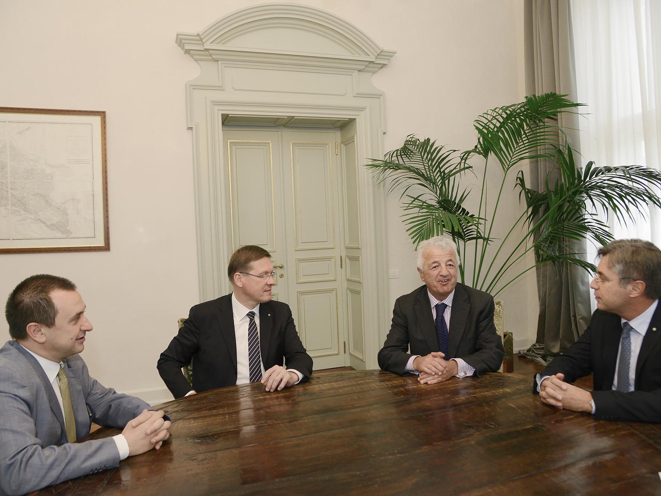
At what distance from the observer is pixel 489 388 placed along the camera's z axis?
6.92 ft

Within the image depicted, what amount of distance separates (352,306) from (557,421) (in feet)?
12.6

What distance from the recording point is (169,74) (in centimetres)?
454

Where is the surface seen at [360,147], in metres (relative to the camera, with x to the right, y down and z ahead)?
(0.30, -1.02, 5.18)

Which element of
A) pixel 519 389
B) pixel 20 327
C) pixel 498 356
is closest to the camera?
pixel 20 327

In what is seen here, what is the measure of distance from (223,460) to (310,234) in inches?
160

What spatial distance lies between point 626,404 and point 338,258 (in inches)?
158

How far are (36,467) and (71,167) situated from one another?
3498 mm

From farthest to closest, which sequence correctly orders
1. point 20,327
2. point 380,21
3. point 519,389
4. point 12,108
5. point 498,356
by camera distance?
point 380,21
point 12,108
point 498,356
point 519,389
point 20,327

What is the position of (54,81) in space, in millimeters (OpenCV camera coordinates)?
(-2303, -1390, 4252)

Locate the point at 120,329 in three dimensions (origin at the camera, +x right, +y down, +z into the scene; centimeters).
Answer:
(-184, 72, 446)

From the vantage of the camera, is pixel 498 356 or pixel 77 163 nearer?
pixel 498 356

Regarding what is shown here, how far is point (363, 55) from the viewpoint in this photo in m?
5.06

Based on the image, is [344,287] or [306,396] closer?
[306,396]

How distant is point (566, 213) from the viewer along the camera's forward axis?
449 centimetres

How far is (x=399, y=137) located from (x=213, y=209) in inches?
81.4

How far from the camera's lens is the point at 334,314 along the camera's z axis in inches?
220

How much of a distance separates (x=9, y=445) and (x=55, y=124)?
3559 millimetres

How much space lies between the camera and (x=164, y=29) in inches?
178

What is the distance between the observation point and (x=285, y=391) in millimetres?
2183

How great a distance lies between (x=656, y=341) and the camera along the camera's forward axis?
1.95 metres

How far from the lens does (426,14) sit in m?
5.43

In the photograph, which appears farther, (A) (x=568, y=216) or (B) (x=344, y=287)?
(B) (x=344, y=287)
